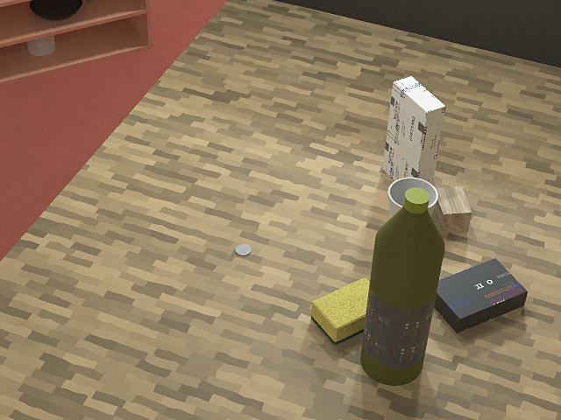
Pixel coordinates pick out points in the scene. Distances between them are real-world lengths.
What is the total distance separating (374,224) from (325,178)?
136 millimetres

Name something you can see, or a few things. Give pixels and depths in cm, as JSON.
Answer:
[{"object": "bottle", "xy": [401, 292], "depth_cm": 131.8}, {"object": "box", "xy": [478, 295], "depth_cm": 153.0}]

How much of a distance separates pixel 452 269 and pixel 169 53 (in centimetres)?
196.6

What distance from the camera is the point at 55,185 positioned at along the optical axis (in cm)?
288.5

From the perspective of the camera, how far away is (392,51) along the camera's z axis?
2.059 meters

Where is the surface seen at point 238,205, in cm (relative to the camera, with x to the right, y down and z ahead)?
(-6.8, -0.8, 170.9)

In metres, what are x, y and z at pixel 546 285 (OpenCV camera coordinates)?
(0.405, 0.115, 1.593)

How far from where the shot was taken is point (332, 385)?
1439 millimetres

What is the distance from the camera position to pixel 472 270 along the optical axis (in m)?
1.567

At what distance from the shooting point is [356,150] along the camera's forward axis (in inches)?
71.77

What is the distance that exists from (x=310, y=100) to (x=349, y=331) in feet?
1.908

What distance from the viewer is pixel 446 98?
1947 mm

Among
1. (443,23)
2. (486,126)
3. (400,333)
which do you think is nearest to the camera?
(400,333)

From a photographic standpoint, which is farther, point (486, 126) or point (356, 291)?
point (486, 126)

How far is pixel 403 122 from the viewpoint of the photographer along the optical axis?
1678mm

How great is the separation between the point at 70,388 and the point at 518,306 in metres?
0.660

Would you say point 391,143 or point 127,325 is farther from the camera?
point 391,143

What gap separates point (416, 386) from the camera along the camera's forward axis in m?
1.442
